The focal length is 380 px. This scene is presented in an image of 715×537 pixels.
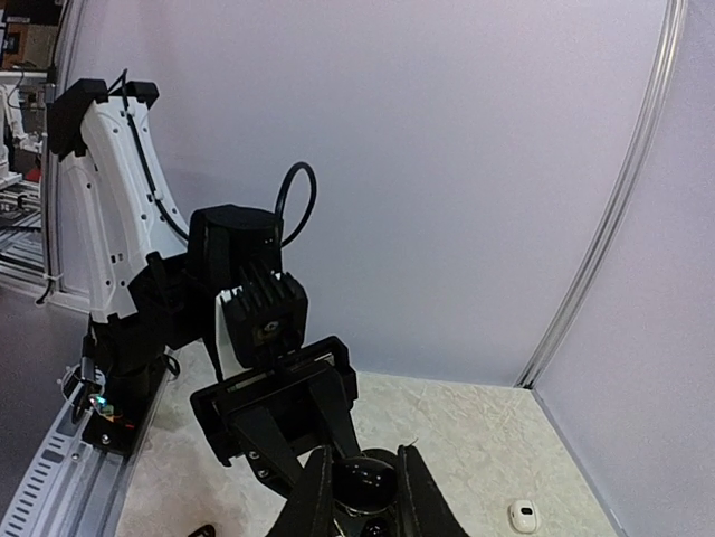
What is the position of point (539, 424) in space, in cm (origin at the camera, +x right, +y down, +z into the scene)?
(35.3, 30.8, 64.8)

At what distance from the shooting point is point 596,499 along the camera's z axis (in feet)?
1.570

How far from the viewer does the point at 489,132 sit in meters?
0.566

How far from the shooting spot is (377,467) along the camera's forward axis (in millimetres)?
88

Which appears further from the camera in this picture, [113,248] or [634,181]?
[634,181]

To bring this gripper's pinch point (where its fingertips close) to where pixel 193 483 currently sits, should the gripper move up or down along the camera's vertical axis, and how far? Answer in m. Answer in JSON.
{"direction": "down", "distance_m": 0.202}

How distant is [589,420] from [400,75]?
696 mm

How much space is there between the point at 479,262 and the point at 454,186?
0.153m

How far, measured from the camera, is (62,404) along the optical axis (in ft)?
1.246

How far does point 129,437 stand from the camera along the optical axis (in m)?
0.378

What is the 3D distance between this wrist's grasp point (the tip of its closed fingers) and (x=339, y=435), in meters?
0.099

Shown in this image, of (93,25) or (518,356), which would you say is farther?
(518,356)

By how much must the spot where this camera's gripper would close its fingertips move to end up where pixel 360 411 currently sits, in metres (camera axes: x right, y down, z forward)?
(0.001, 0.176, 0.484)

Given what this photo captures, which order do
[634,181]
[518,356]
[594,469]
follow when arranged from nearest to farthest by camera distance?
[594,469]
[634,181]
[518,356]

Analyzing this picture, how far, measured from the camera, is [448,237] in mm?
637

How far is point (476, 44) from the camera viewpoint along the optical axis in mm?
501

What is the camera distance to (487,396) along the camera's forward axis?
696 mm

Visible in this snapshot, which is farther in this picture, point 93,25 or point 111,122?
point 93,25

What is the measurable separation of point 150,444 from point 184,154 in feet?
1.357

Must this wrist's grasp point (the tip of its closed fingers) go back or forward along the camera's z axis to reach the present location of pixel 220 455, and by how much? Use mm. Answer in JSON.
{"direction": "forward", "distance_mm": 119}

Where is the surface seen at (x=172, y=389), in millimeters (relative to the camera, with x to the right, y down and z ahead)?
(-272, 179, 491)

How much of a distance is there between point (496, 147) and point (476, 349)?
40.8 centimetres

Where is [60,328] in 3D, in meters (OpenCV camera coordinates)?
(-0.496, 0.102, 0.494)

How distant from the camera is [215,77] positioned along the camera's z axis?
480 mm

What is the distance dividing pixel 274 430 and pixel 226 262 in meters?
0.116

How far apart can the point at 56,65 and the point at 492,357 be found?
98.5cm

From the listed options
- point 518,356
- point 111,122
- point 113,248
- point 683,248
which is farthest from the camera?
point 518,356
